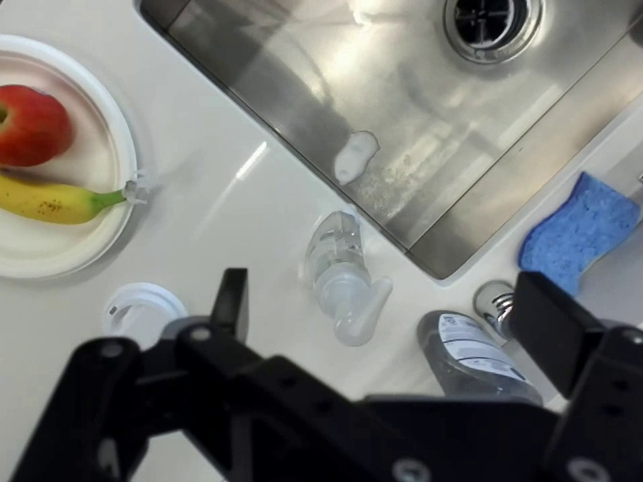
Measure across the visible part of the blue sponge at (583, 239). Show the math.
Actual size ≈ 6.4 cm
Endpoints: (553, 212), (601, 255)
Size in pixels = sqrt((601 - 553)^2 + (255 - 212)^2) = 64 px
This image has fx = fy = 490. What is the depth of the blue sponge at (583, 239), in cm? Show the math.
Depth = focal length * actual size / size in pixels = 490 * 6.4 / 64 = 49.0 cm
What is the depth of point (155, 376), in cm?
11.2
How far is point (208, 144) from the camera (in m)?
0.47
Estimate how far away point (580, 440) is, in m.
0.08
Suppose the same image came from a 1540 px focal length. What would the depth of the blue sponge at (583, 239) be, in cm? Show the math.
Depth = focal length * actual size / size in pixels = 1540 * 6.4 / 64 = 154.0 cm
